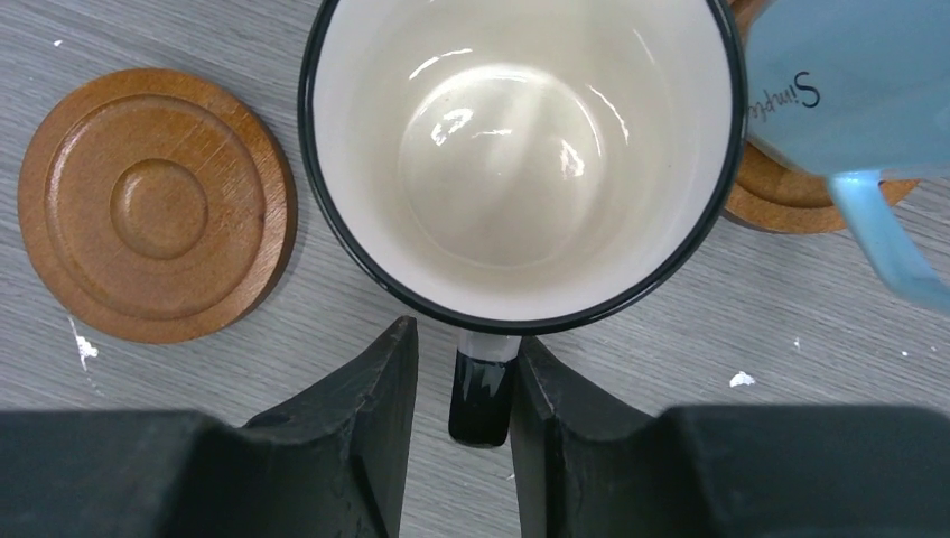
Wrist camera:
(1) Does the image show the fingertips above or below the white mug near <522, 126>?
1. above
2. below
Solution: 2
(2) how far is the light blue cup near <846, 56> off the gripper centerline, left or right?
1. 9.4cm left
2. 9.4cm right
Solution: 2
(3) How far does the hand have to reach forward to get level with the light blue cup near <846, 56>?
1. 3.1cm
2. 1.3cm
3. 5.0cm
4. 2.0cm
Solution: 1
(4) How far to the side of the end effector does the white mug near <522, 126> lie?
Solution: 1.6cm right
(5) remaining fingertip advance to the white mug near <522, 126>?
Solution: 1.7cm
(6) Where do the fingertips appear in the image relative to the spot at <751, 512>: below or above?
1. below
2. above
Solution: 2
